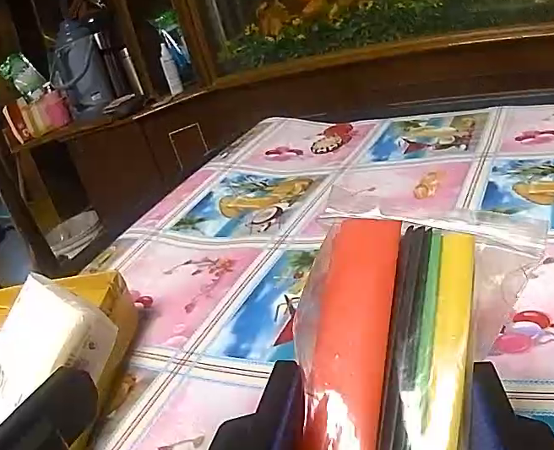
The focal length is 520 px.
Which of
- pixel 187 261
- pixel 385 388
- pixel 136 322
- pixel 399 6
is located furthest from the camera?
pixel 399 6

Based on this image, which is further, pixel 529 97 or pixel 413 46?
pixel 413 46

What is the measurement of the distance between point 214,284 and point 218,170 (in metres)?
0.242

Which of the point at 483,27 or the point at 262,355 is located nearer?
the point at 262,355

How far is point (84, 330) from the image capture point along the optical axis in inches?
5.72

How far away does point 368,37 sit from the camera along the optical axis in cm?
133.3

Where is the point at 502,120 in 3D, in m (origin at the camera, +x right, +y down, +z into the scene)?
(0.253, -0.122, 0.542)

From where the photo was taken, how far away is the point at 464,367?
0.355 ft

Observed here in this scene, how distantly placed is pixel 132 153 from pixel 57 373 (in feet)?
5.294

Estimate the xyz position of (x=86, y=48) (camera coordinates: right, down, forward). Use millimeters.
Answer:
(-691, -610, 1670)

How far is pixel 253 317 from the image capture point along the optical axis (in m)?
0.359

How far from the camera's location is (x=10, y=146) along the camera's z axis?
202.2cm

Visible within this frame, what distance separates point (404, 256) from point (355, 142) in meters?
0.505

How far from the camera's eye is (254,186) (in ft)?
1.904

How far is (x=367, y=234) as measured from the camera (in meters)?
0.139

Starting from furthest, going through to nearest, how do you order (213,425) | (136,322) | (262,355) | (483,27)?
(483,27), (136,322), (262,355), (213,425)

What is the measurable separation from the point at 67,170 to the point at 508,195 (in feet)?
6.809

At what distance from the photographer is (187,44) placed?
1564 mm

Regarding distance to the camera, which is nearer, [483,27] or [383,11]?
[483,27]

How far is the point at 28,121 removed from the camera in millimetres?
1973

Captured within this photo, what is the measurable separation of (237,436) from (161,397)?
24.3cm

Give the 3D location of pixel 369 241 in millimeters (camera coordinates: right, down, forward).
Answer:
(25, 4, 138)

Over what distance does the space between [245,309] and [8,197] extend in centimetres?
81.6
